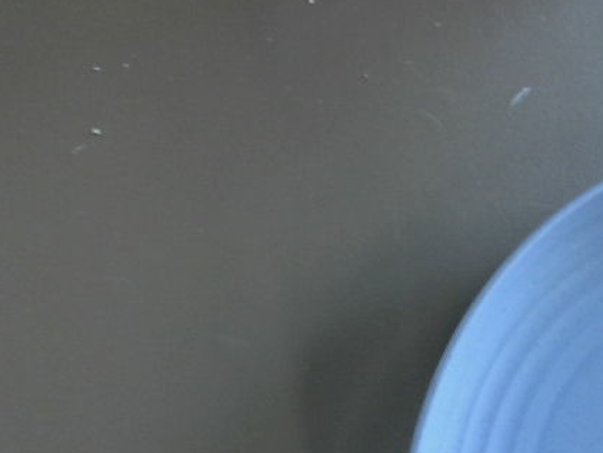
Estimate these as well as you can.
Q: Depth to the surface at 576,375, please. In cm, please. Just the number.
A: 21.6
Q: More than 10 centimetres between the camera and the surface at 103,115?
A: Yes.
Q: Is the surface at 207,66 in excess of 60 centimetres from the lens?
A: No.
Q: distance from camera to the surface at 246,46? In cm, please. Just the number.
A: 23.3
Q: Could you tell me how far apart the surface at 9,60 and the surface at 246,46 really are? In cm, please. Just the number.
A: 7.6
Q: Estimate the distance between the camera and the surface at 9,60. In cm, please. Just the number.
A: 22.5
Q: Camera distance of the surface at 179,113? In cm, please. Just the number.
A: 22.5
